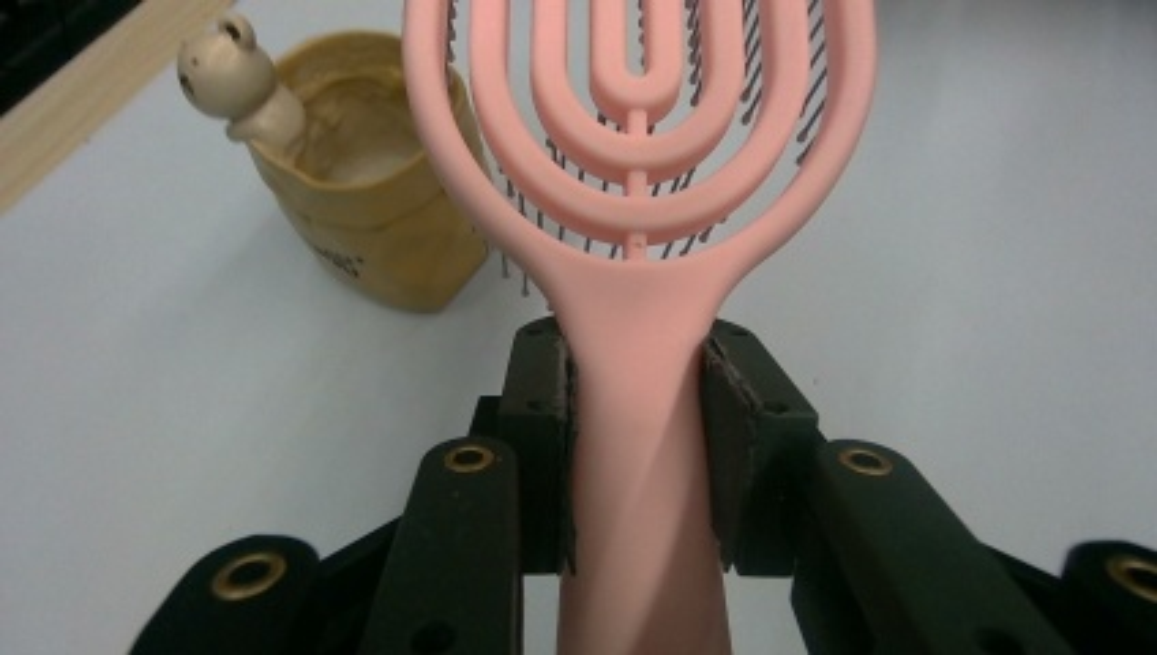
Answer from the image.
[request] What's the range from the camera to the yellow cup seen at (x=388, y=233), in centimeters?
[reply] 19.5cm
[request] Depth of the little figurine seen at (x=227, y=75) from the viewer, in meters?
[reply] 0.172m
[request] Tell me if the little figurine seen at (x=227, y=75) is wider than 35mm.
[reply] No
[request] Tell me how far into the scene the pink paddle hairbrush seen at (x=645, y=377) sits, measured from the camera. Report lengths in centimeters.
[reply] 7.8cm
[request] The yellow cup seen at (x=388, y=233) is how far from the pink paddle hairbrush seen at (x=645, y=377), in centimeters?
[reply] 14.2cm
